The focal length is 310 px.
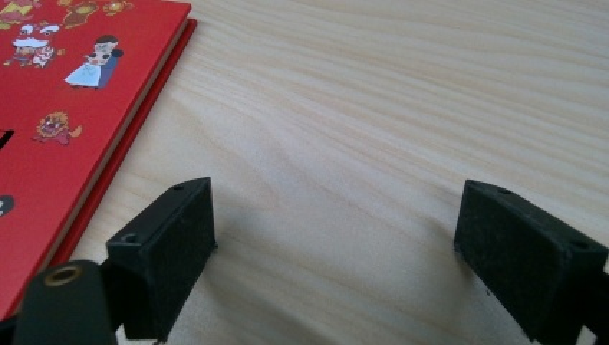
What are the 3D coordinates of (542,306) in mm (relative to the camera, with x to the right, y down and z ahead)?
(49, 28, 64)

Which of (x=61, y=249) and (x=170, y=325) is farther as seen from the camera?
(x=61, y=249)

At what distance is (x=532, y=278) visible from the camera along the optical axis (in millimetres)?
66

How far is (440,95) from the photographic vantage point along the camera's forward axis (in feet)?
0.43

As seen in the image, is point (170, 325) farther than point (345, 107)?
No

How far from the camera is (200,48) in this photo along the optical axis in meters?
0.15

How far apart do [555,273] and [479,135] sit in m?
0.07

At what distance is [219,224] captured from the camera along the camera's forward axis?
0.10 meters

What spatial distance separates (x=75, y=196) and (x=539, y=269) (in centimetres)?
12.6

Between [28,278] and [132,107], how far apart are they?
6.4cm

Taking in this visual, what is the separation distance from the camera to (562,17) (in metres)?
0.16

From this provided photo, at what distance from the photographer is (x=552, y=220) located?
0.222 feet

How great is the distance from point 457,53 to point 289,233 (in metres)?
0.12

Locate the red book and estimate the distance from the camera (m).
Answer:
[65,86], 0.120 m

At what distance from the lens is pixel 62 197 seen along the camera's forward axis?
9.7 centimetres

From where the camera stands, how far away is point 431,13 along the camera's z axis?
6.24 inches

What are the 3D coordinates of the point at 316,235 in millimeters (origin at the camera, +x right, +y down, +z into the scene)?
(4, 20, 103)
